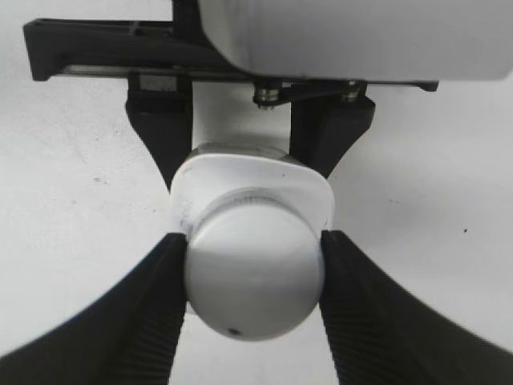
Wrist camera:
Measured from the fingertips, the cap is 2 centimeters away.
